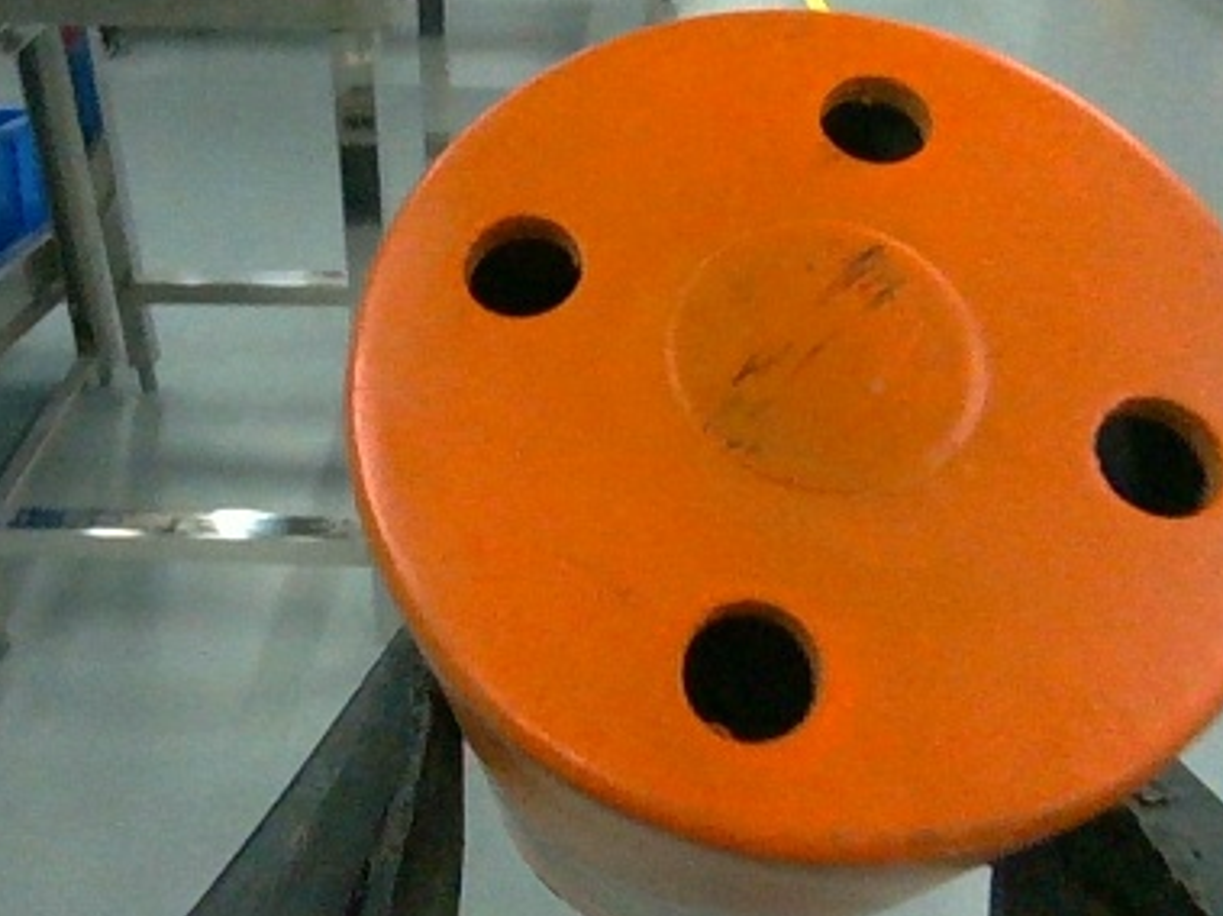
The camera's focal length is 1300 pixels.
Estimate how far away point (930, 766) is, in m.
0.060
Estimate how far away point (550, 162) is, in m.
0.071
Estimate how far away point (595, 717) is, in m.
0.060
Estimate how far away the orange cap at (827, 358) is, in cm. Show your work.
Physical size ≈ 4.5 cm
Edges: (827, 17), (827, 866)
Apparent size = 866 − 17 = 849 px
Distance = focal length × physical size / apparent size = 1300 × 4.5 / 849 = 6.9 cm
